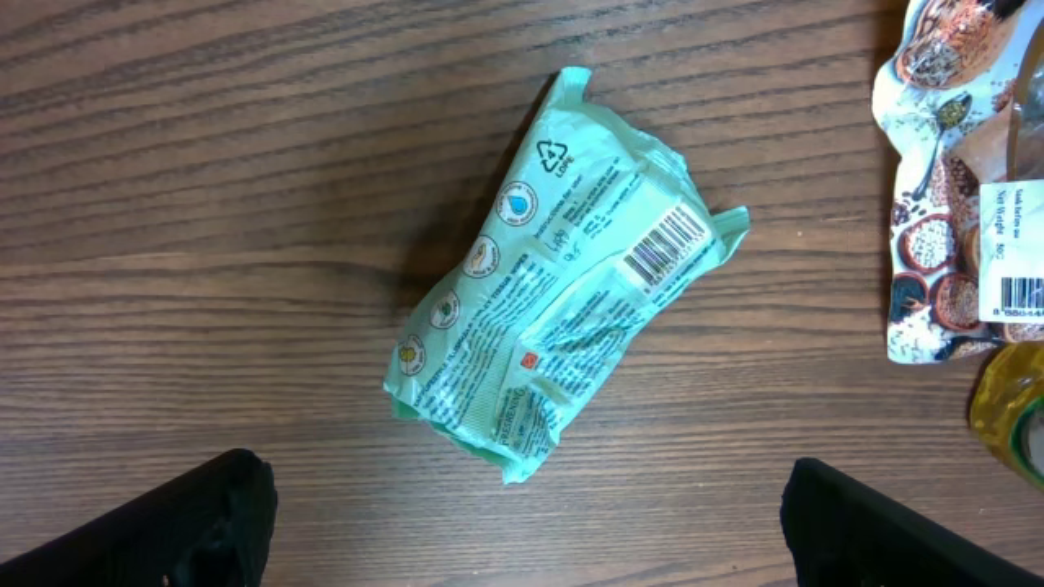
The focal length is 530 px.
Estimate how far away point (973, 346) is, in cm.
19.1
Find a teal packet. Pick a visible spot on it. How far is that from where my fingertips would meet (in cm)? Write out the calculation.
Where the fingertips would meet: pixel (518, 482), depth ~ 9.5 cm
Teal packet: pixel (599, 238), depth ~ 16.2 cm
Ahead = object depth - fingertip depth = 16.2 - 9.5 = 6.7 cm
Right of the fingertips ~ 2.4 cm
Down from the fingertips ~ -5.1 cm
Straight-line distance = sqrt(ahead**2 + right**2 + down**2) = sqrt(6.7**2 + 2.4**2 + (-5.1)**2) = 8.8 cm
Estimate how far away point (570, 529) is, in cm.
24.0
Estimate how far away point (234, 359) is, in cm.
20.1
